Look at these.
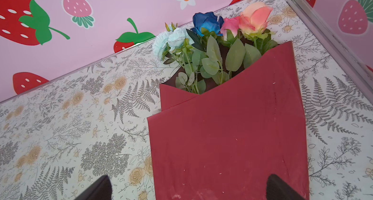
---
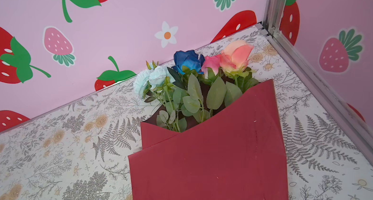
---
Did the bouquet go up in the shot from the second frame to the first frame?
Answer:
yes
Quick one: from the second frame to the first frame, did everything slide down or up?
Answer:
up
